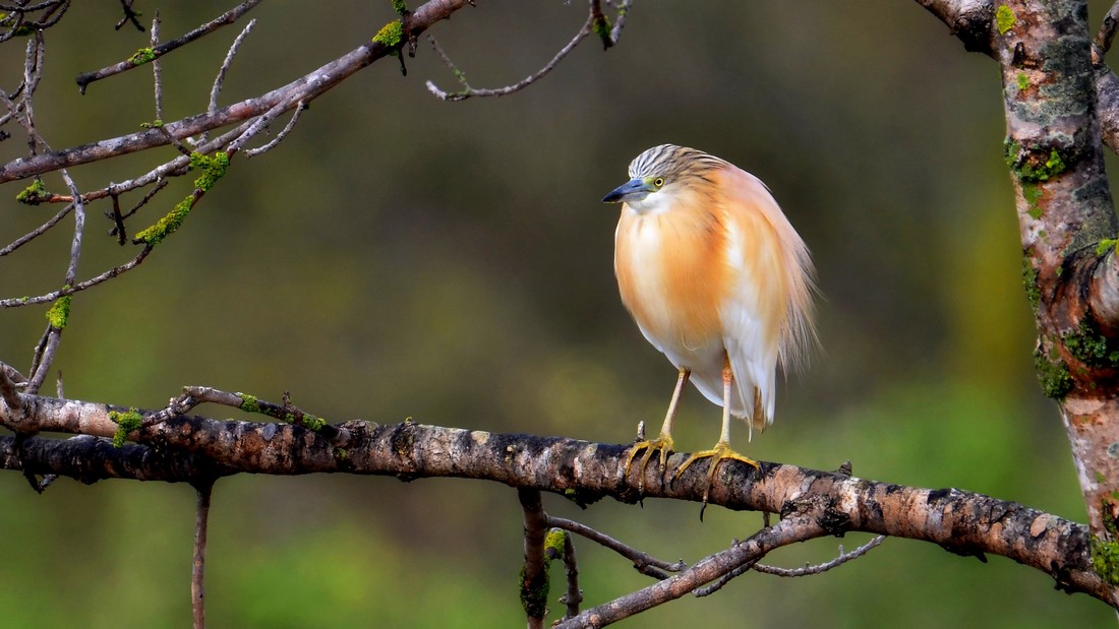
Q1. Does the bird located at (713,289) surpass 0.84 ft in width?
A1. No.

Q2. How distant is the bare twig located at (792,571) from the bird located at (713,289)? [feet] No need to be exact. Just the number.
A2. 1

